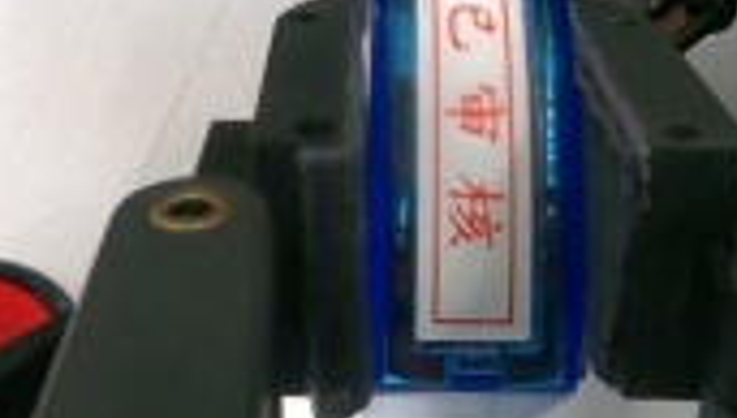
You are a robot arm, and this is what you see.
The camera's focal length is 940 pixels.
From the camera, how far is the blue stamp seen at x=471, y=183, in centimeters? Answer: About 9.8 cm
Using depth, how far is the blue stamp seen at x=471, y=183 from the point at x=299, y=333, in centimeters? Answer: About 2.4 cm
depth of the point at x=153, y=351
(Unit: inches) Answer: About 2.5 in
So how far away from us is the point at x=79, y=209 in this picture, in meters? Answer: About 0.287 m
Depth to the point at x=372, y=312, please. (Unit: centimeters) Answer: About 9.6 cm
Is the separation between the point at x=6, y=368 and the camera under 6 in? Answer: Yes
